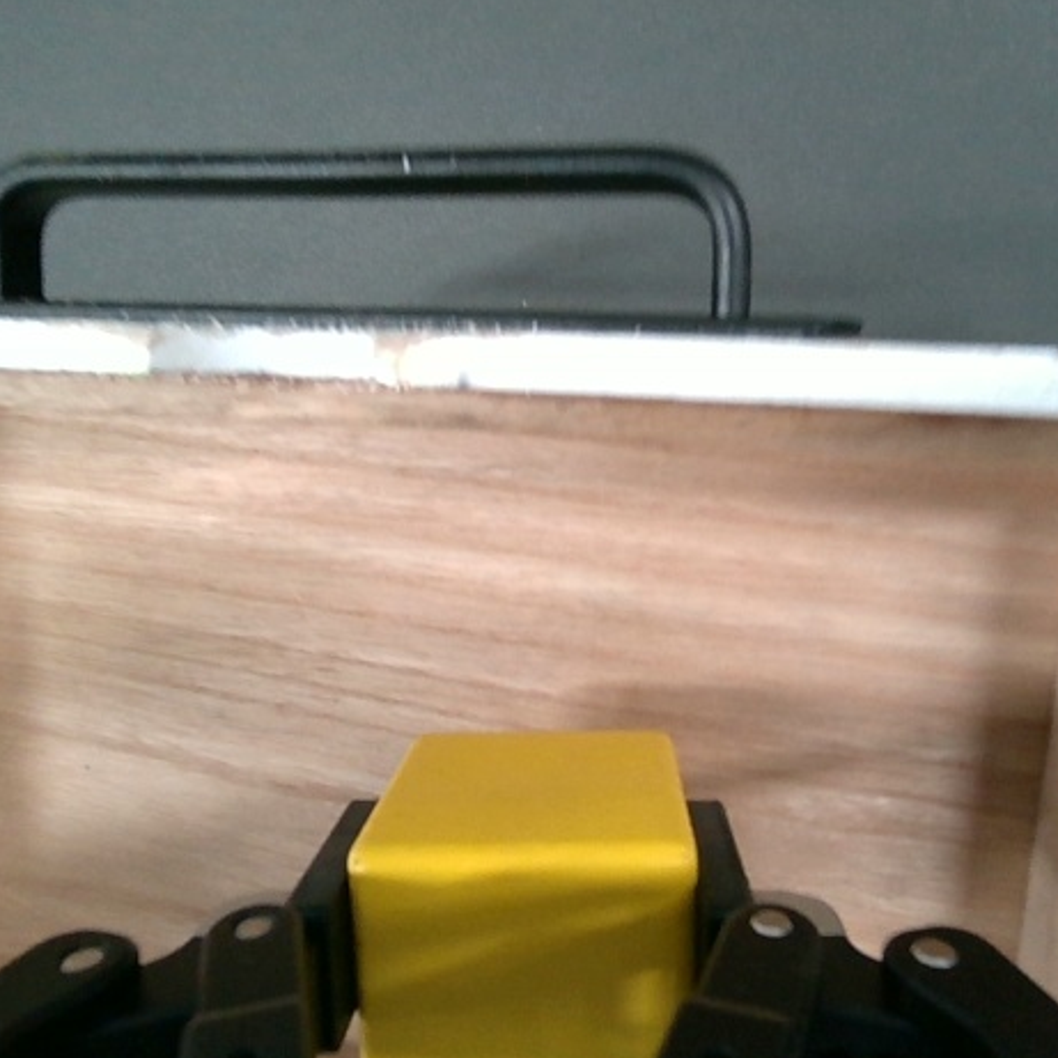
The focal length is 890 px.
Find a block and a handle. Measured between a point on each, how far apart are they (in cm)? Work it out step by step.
Block: at (519, 861), depth ≈ 12.2 cm
Handle: at (26, 191), depth ≈ 18.3 cm
Offset in the image plane ≈ 15.9 cm
Depth offset = 18.3 - 12.2 = 6.1 cm
Straight-line distance = sqrt(offset in the image plane^2 + depth offset^2) = sqrt(15.9^2 + 6.1^2) = 17.0 cm
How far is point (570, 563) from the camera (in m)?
0.210
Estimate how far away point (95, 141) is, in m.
0.319
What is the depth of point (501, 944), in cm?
12.3
